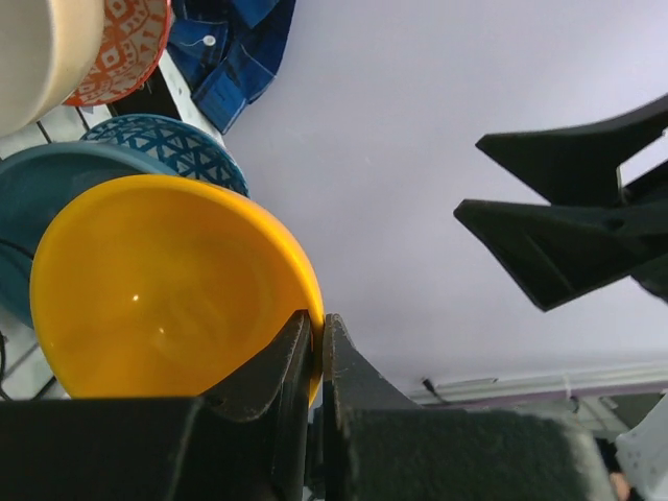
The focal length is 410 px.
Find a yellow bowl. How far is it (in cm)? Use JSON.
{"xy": [165, 277], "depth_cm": 16.5}
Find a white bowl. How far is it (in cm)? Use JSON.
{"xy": [49, 37], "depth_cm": 13.6}
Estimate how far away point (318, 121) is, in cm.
54.9
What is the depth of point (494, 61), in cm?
49.2
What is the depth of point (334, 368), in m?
0.09
